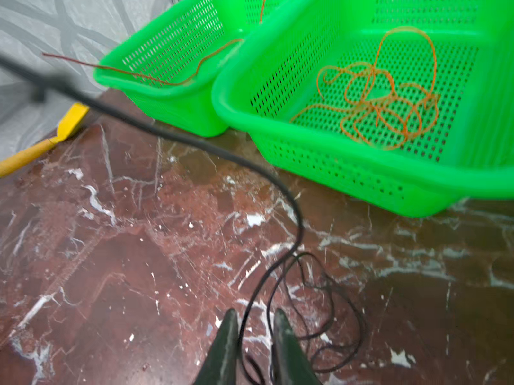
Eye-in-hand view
Gust hitting the green basket located at (494, 149) on its outward-facing side: would it move left or right in the photo? Answer: Left.
Would pushing the thin orange coil located at (366, 107) toward the gripper mean moving it rightward in the camera's view? Answer: No.
